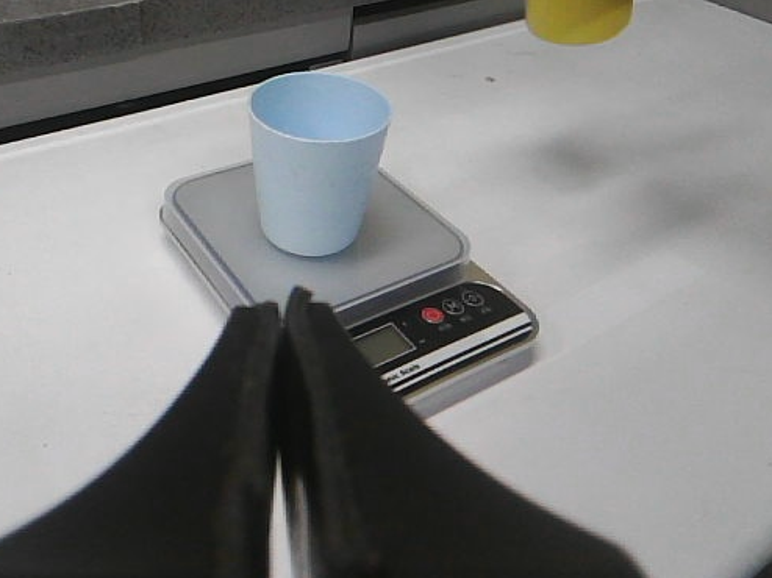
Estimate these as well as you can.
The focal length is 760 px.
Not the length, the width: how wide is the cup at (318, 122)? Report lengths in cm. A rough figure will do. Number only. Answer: 6
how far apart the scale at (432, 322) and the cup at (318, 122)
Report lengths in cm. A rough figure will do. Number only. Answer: 13
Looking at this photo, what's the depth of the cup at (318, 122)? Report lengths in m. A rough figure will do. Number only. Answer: 0.44
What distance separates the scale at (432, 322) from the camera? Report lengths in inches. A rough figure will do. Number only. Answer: 16
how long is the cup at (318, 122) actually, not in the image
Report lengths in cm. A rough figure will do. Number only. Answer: 10
